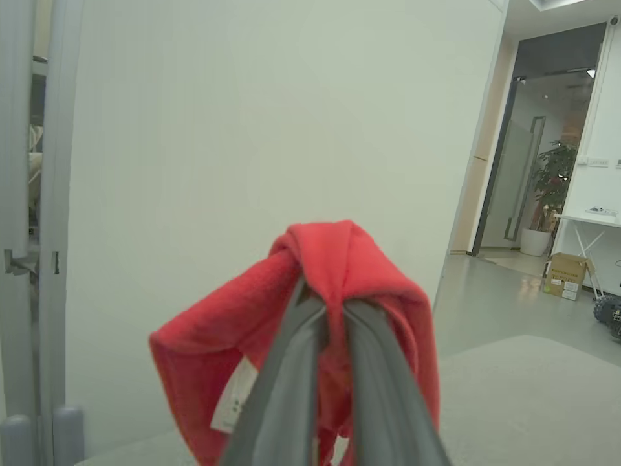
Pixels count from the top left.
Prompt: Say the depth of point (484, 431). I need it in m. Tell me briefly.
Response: Depth: 0.420 m.

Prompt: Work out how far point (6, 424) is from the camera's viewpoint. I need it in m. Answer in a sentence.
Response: The camera is 0.471 m from point (6, 424).

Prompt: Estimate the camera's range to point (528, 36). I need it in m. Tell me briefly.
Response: 3.323 m or so.

